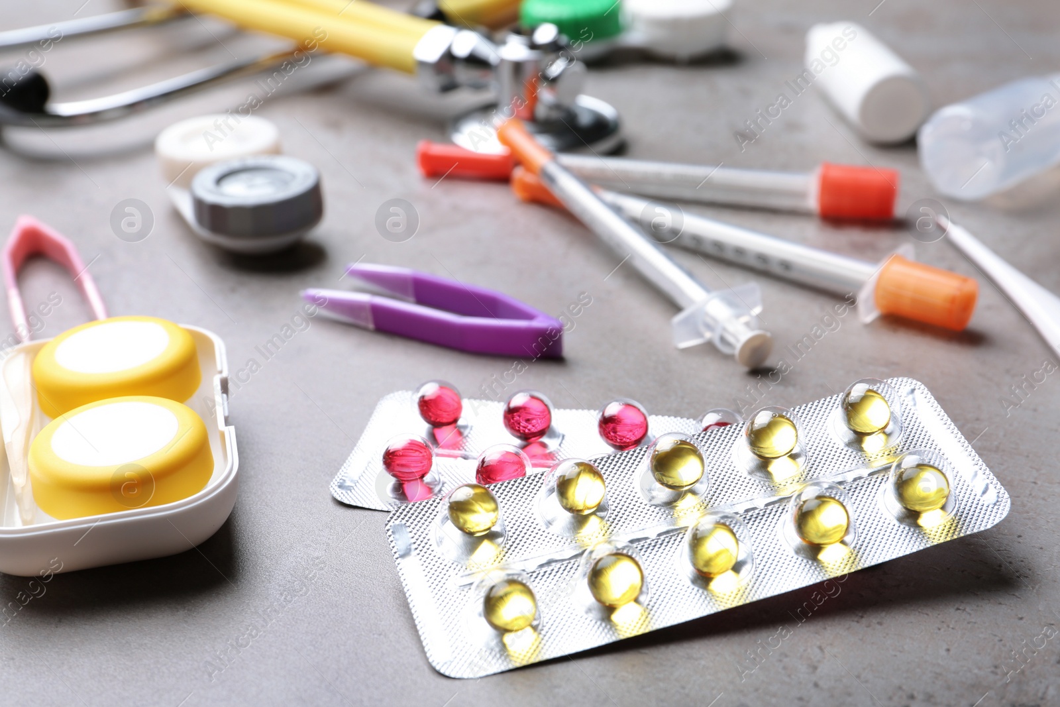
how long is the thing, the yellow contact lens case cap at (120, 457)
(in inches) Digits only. 1.1
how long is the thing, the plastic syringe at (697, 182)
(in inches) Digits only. 4.4
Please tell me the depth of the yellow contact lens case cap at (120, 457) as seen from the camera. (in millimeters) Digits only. 229
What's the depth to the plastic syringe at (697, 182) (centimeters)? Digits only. 33.3
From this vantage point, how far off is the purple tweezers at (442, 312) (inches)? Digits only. 11.3
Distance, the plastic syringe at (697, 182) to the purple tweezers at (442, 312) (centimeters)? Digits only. 7.9
